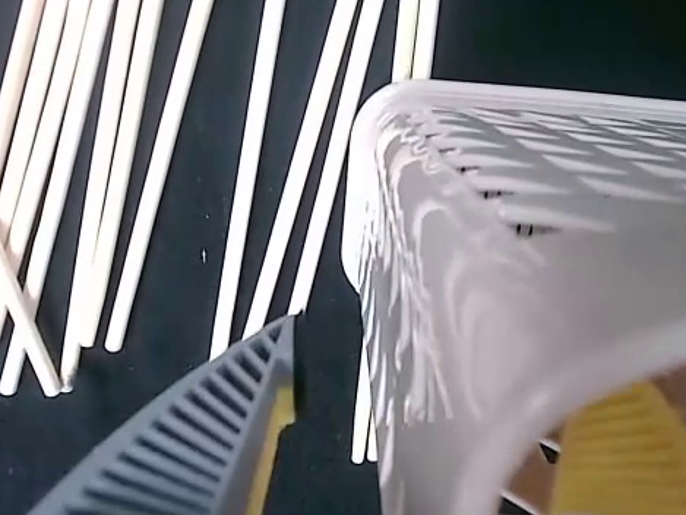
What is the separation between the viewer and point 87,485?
0.086 m

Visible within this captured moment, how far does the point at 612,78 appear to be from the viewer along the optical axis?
0.201 m

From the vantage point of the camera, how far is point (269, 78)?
200mm

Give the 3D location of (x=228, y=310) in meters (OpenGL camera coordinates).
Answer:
(-0.039, -0.018, -0.228)

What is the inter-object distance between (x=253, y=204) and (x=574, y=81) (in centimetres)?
10.7

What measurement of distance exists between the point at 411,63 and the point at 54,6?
4.18 inches

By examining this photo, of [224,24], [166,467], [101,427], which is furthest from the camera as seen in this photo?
[101,427]

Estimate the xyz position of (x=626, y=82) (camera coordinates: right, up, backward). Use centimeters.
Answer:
(8.6, 5.3, -20.1)

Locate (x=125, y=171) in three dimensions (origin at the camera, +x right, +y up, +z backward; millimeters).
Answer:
(-69, 27, -211)

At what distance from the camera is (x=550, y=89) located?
0.202m

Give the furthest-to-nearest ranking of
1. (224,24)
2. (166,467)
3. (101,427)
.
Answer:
(101,427)
(224,24)
(166,467)

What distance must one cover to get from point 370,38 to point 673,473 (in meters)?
0.146

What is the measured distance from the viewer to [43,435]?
0.250 metres

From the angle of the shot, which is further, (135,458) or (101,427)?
(101,427)

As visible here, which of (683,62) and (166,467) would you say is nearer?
(166,467)

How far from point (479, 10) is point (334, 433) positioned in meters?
0.155

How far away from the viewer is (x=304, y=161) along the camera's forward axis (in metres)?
0.210

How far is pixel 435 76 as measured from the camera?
201mm

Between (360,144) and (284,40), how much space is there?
3.8 cm

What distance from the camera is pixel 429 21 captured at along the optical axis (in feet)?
0.638

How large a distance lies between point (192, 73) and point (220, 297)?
7.4cm

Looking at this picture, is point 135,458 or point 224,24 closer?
point 135,458

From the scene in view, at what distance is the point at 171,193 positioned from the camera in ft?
0.705
